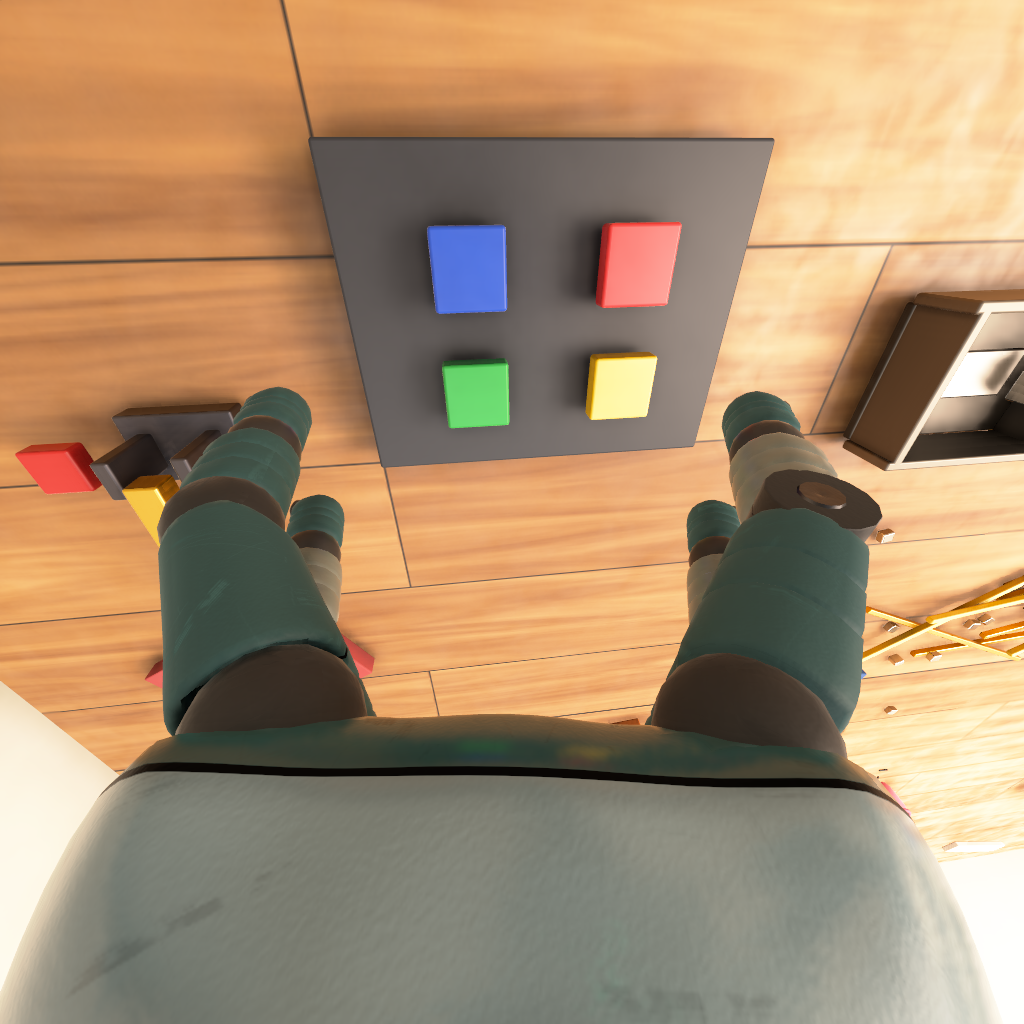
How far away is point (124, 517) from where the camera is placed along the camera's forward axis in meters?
0.33

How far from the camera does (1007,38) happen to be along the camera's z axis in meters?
0.23

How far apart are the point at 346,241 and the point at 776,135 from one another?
0.26m

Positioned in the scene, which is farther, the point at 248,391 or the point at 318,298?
the point at 248,391

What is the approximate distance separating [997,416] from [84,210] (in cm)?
68.4

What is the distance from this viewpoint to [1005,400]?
1.153 feet

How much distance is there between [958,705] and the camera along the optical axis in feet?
2.35

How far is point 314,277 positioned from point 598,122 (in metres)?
0.19

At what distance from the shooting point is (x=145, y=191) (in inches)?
8.64

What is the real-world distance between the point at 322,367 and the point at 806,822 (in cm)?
31.8

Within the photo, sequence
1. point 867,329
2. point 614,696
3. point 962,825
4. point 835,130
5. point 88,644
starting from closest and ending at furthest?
point 835,130
point 867,329
point 88,644
point 614,696
point 962,825

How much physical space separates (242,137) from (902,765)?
1369 millimetres

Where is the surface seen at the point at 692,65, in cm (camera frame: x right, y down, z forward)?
(9.6, -23.8, 21.6)

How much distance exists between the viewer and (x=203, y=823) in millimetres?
30

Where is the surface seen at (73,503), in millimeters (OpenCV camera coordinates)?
(-341, -7, 315)

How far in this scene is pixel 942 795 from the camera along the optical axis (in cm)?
100.6

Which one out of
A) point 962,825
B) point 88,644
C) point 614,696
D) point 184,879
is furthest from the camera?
point 962,825

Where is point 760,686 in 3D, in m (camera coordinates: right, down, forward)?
(0.026, 0.019, 0.043)

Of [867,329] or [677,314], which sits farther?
[867,329]

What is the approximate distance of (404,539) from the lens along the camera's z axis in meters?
0.37

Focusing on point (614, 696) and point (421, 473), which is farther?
point (614, 696)

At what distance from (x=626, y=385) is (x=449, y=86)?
182 millimetres

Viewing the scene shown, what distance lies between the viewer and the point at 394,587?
0.40m
